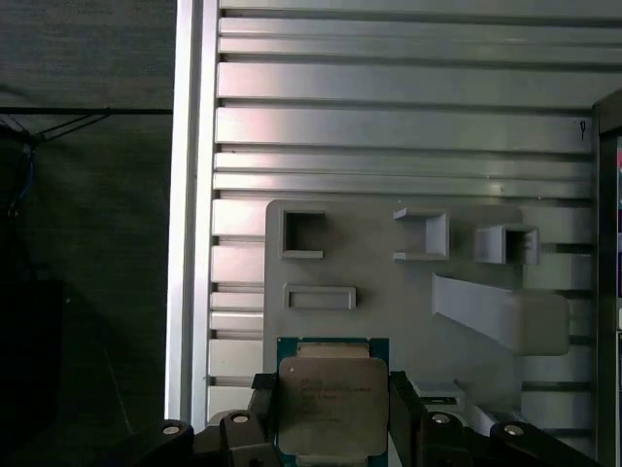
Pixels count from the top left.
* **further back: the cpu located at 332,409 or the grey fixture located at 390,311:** The grey fixture
